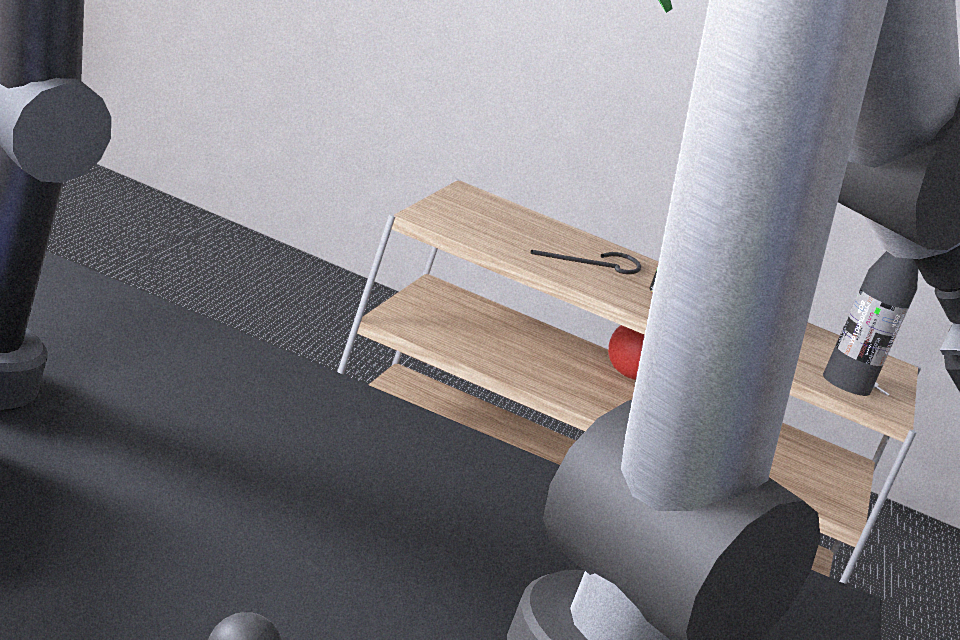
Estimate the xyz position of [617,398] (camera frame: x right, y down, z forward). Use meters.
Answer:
(0.174, 0.099, 2.058)

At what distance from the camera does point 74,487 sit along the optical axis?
980mm

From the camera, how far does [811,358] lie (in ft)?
6.536

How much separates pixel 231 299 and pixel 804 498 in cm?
189.0

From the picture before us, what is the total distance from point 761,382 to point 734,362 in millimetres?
21

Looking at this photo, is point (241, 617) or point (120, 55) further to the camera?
point (120, 55)

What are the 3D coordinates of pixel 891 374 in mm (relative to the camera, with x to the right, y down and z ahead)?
(516, 68, 2043)

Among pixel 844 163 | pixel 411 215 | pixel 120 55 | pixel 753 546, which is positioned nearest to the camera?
pixel 844 163

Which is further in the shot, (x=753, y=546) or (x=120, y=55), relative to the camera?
(x=120, y=55)

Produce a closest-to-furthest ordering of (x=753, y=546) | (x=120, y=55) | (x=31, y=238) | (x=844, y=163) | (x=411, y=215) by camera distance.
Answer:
1. (x=844, y=163)
2. (x=753, y=546)
3. (x=31, y=238)
4. (x=411, y=215)
5. (x=120, y=55)

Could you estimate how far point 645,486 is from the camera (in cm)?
89.7

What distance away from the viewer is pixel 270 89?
12.988ft

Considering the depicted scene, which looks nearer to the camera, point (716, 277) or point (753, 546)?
point (716, 277)

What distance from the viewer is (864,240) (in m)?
3.656

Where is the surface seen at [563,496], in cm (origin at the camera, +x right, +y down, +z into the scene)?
(4.8, 10.1, 93.7)

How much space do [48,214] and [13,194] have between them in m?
0.028

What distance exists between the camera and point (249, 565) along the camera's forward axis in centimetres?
96.3

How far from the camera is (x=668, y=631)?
903 millimetres

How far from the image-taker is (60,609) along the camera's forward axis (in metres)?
0.858

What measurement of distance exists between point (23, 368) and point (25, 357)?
0.036 ft

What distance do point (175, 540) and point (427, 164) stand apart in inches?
117.15

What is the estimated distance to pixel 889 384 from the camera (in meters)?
1.999

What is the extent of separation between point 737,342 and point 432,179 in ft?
10.155
